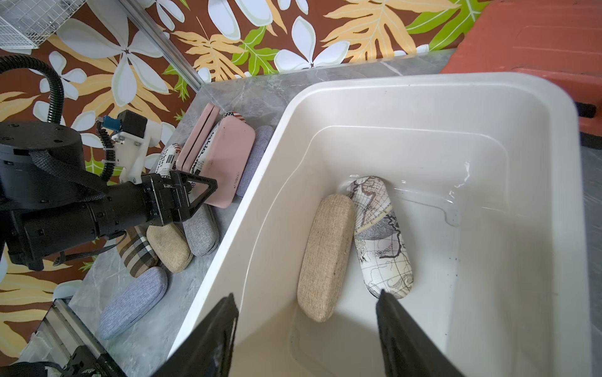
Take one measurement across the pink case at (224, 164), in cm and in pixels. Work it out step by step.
True span ≈ 16.4 cm
Endpoints: (209, 204), (241, 121)
Apparent span = √((241 − 209)² + (204 − 121)²) = 89 px
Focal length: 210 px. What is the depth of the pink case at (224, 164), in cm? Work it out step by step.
Depth = focal length × true span ÷ apparent span = 210 × 16.4 ÷ 89 = 38.7 cm
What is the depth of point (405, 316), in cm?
8.0
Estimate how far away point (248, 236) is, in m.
0.21
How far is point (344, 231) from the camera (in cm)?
28.0
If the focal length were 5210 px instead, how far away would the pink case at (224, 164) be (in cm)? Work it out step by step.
Depth = focal length × true span ÷ apparent span = 5210 × 16.4 ÷ 89 = 960.0 cm
